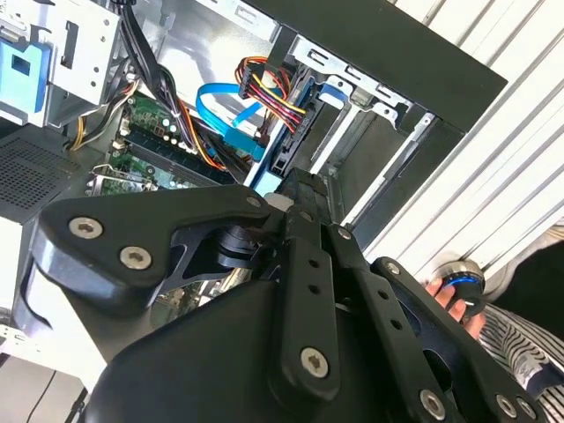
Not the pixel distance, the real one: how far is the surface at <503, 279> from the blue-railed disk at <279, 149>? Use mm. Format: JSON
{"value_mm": 691}

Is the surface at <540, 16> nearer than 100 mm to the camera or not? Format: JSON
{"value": false}

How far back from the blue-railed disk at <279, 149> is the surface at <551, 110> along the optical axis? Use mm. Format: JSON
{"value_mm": 115}

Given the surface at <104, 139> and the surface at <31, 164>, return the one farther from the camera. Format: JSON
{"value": "surface at <104, 139>"}

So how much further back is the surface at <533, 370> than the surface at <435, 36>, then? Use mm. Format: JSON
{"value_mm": 454}

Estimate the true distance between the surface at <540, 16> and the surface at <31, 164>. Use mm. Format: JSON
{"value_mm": 529}

